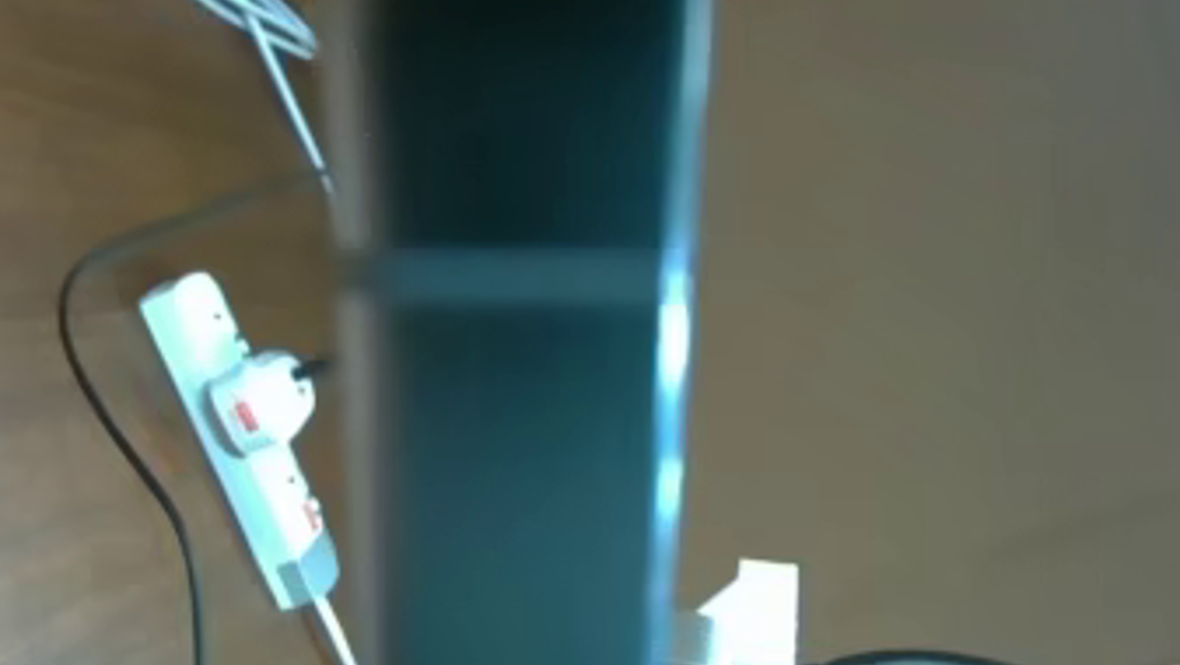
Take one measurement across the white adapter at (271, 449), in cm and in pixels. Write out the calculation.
Actual size ~ 20.6 cm
Opposite edges: (190, 273), (334, 585)
Size in pixels = sqrt((334 - 190)**2 + (585 - 273)**2) = 344 px
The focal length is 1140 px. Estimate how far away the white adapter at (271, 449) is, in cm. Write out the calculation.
Distance from the camera = focal length * actual size / size in pixels = 1140 * 20.6 / 344 = 68.3 cm
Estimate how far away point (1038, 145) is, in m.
0.91
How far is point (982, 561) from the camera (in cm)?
96.3
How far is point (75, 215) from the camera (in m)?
0.60
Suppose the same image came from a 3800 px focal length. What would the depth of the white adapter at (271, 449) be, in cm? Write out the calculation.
Distance from the camera = focal length * actual size / size in pixels = 3800 * 20.6 / 344 = 227.6 cm
